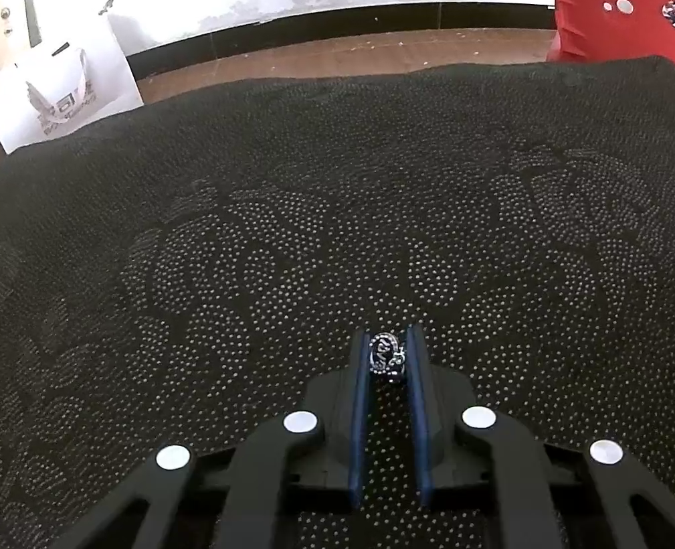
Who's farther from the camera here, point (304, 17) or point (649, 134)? point (304, 17)
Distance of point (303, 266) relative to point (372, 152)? 7.1 centimetres
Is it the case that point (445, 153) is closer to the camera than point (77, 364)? no
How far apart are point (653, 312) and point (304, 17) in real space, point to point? 137.4 centimetres
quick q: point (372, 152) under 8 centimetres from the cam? no
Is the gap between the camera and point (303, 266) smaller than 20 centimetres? yes
